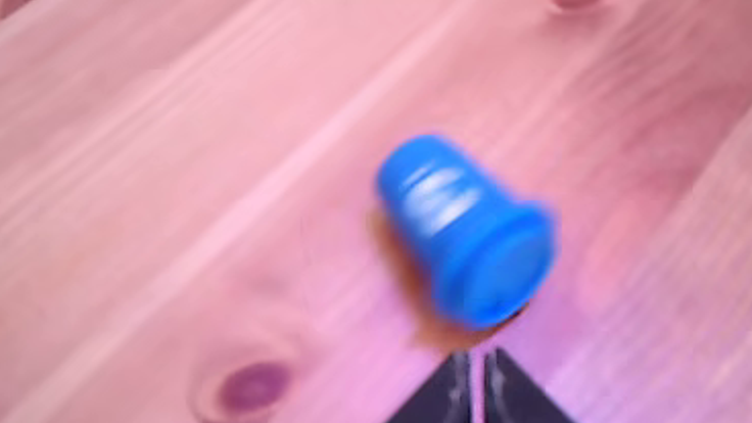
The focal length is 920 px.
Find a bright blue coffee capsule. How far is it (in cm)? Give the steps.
Pixel: (483, 244)
Opposite edges: (378, 180), (536, 289)
Size in the image = sqrt((536 - 378)**2 + (289 - 180)**2) = 192 px
Real size ~ 4.8 cm
Depth = focal length * real size / size in the image = 920 * 4.8 / 192 = 23.0 cm
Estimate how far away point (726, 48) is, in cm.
28.9
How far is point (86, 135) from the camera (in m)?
0.250
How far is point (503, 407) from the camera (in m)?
0.107
